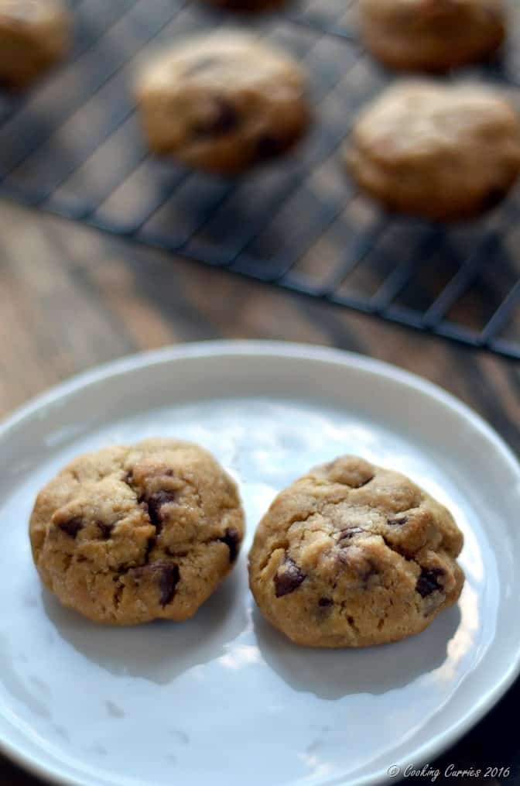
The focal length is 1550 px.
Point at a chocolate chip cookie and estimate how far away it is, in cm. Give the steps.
Pixel: (137, 532)
Edges: (35, 559), (241, 506)
Size in the image = sqrt((241 - 35)^2 + (559 - 506)^2) = 213 px
True size: about 6.3 cm
Depth = focal length * true size / size in the image = 1550 * 6.3 / 213 = 45.8 cm
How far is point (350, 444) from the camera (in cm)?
51.1
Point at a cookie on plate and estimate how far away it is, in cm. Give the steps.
Pixel: (354, 557)
Edges: (249, 568), (461, 547)
Size in the image = sqrt((461 - 249)^2 + (568 - 547)^2) = 213 px
True size: about 6.2 cm
Depth = focal length * true size / size in the image = 1550 * 6.2 / 213 = 45.1 cm
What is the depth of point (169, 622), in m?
0.460
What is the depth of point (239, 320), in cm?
59.7
